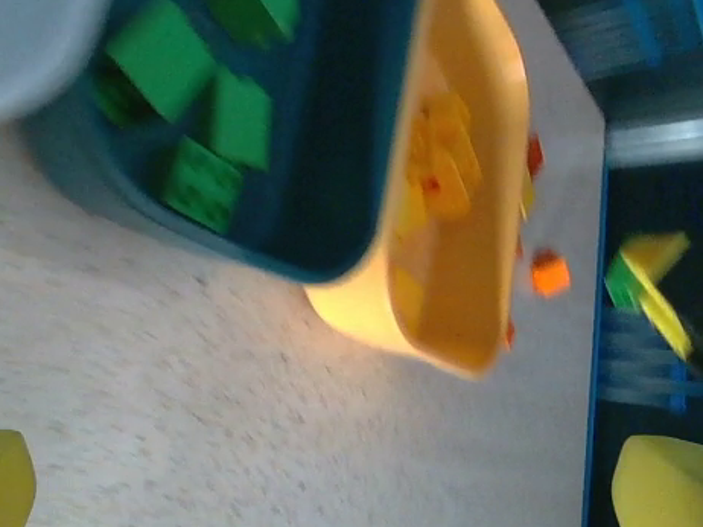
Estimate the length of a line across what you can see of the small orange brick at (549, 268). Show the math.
Physical span ≈ 4.8 cm
Endpoints: (547, 249), (554, 296)
Span in the image = √((554 − 547)² + (296 − 249)²) = 48 px
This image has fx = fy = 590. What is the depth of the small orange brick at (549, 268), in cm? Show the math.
Depth = focal length × physical span ÷ span in the image = 590 × 4.8 ÷ 48 = 59.0 cm
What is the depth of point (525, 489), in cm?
58.0
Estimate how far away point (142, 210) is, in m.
0.182
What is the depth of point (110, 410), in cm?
24.4
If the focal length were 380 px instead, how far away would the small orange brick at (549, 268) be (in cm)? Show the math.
Depth = focal length × physical span ÷ span in the image = 380 × 4.8 ÷ 48 = 38.0 cm
